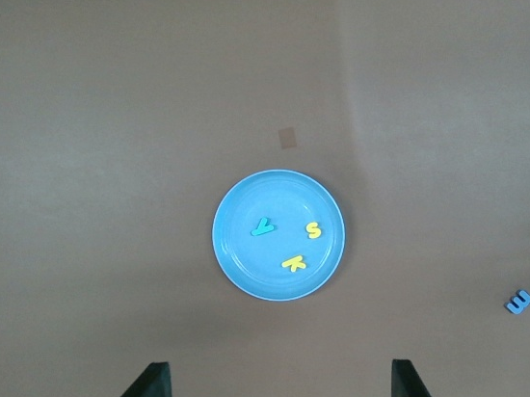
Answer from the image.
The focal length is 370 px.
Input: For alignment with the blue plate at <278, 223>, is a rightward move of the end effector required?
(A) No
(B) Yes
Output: A
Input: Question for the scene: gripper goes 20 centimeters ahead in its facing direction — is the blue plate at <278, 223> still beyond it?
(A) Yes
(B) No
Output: A
